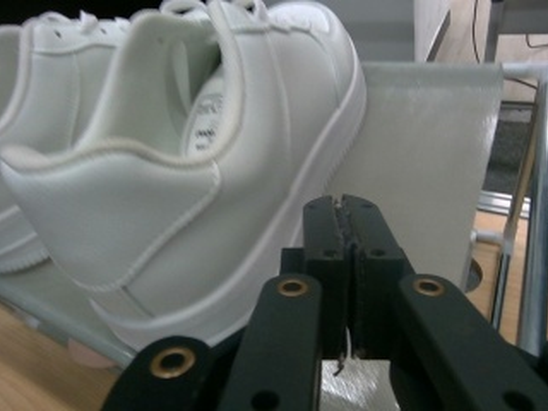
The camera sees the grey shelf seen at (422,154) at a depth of 21 cm.
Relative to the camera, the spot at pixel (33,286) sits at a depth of 22 cm.
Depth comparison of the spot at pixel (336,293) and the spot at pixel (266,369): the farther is the spot at pixel (336,293).
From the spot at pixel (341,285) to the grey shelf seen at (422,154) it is 16 cm.
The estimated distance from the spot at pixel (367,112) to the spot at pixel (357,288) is 20 cm.
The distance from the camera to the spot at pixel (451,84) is 25 cm.
